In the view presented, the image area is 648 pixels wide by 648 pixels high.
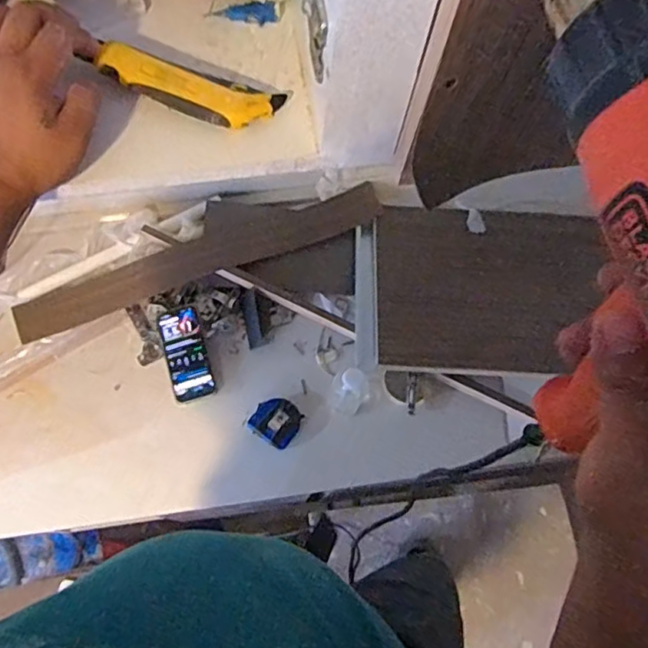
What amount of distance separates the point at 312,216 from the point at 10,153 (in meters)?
0.769

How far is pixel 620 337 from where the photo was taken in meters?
0.239

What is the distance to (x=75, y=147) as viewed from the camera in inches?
16.39

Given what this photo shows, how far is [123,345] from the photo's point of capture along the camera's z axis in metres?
1.028

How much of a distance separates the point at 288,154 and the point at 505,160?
17.3 centimetres

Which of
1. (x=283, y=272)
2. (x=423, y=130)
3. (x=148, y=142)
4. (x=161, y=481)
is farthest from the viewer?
(x=283, y=272)

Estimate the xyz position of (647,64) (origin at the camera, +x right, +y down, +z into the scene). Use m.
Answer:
(0.111, -0.089, 0.218)

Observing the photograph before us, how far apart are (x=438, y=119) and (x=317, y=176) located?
0.710 metres

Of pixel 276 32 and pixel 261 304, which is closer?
pixel 276 32

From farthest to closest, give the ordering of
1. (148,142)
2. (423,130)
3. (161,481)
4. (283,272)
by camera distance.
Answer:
1. (283,272)
2. (161,481)
3. (148,142)
4. (423,130)

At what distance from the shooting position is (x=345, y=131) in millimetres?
455

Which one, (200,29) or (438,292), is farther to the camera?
(438,292)

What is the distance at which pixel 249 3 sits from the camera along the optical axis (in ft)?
1.695

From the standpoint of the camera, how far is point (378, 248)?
43.68 inches

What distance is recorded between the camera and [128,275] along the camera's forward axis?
3.451ft

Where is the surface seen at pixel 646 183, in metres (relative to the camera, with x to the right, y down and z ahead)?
(0.108, -0.046, 0.208)

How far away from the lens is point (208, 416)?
1011 mm

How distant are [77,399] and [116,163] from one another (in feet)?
2.126

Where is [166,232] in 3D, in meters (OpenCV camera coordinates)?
(-0.290, -0.166, 1.074)

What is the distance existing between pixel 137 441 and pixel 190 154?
65.3 centimetres

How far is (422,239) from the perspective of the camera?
3.681ft

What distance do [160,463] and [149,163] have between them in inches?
25.53

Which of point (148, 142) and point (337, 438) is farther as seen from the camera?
point (337, 438)
